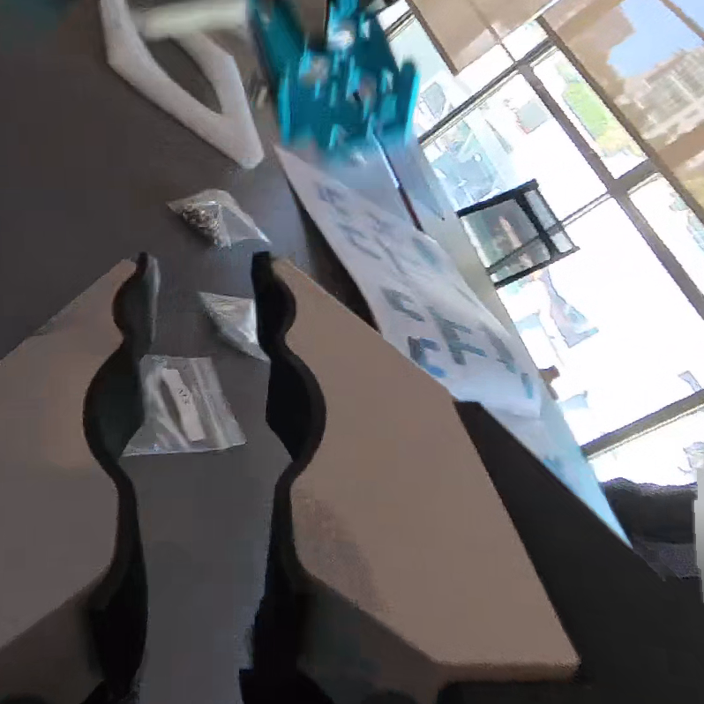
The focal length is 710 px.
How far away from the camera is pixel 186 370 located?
0.27 meters

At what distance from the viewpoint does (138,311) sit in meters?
0.12

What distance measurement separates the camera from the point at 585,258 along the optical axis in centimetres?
423.2

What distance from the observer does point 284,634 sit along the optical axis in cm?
23.4

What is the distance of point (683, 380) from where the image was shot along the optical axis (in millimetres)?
3754

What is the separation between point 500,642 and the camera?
7.1 cm

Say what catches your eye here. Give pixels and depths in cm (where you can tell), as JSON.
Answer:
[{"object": "blurred blue bracket", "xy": [341, 83], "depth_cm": 18.5}, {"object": "open instruction booklet", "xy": [423, 284]}]

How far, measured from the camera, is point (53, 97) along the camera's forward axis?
300 mm
